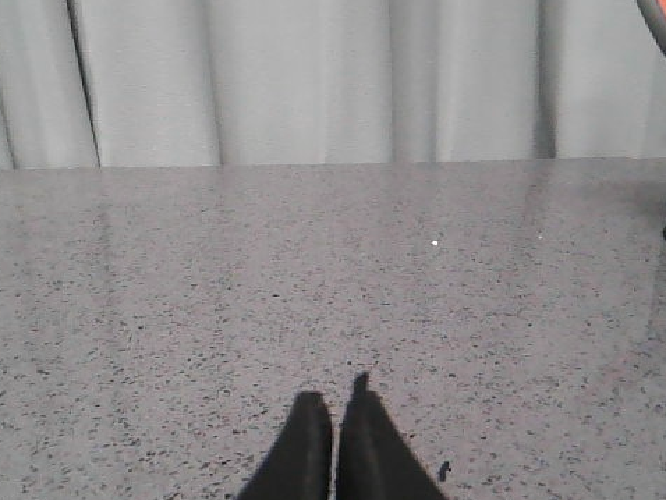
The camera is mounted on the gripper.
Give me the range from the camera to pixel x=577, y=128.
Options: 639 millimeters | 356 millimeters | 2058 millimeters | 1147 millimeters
639 millimeters

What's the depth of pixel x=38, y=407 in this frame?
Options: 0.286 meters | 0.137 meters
0.286 meters

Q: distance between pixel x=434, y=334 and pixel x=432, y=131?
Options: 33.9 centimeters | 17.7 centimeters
33.9 centimeters

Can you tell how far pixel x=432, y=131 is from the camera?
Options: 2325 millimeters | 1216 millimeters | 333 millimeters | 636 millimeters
636 millimeters

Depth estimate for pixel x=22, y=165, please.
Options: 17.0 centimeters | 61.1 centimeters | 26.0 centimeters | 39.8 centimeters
61.1 centimeters

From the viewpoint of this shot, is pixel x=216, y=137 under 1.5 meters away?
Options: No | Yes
Yes

